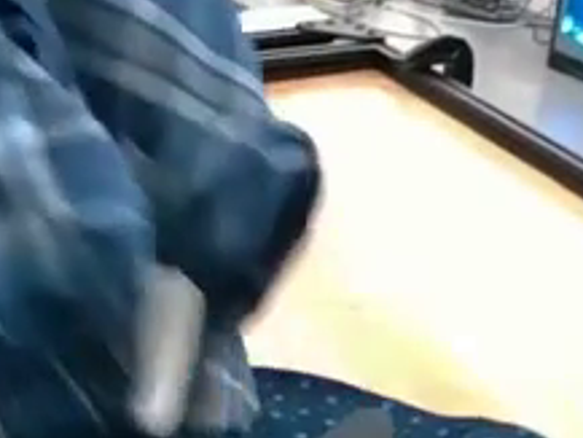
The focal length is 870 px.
Q1. In this photo, does the point at 576,197 lie less than 100 centimetres from the point the shot was taken from? Write 1 for yes and 0 for no.
A1. 1

Q2. Estimate the distance between the camera and the point at 436,436. Give it in cm. A rough figure will do.
A2. 38 centimetres

Q3. If I'm looking through this camera, how far away is the point at 307,369 (cm)? A rough figure will do.
A3. 43 centimetres

Q4. Give me the depth of the point at 256,20. Give it in cm. A rough figure will do.
A4. 88 centimetres

Q5. What depth would a depth sensor at the camera report for the point at 393,127 (cm)? A rough figure will do.
A5. 70 centimetres

Q6. Depth estimate for the point at 511,165, please. Give it in cm. A rough figure will do.
A6. 64 centimetres

Q7. the depth at the point at 307,315 (cm)? A rough figure will do.
A7. 47 centimetres

